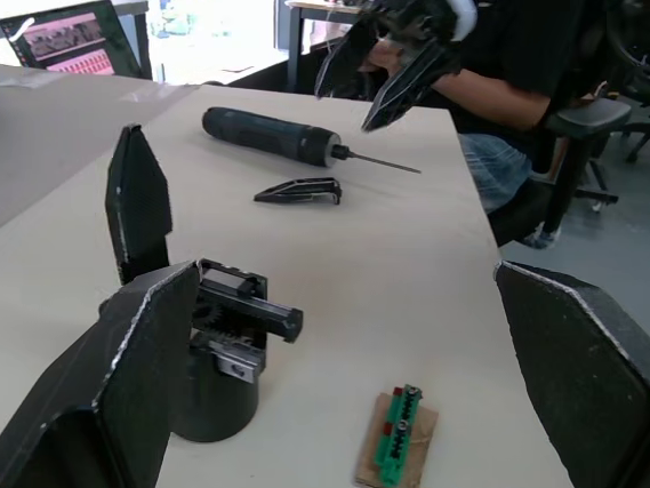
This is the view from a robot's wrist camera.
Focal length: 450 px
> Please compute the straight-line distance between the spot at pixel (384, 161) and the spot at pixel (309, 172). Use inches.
Best guess: 3.6 inches.
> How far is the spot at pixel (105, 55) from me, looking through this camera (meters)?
Looks like 1.061 meters.
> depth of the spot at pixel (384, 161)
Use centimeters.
Around 50.4 centimeters.
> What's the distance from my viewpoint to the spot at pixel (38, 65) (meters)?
I'd say 0.884 meters.
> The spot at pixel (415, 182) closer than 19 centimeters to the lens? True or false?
false
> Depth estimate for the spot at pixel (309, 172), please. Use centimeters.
Around 47.0 centimeters.
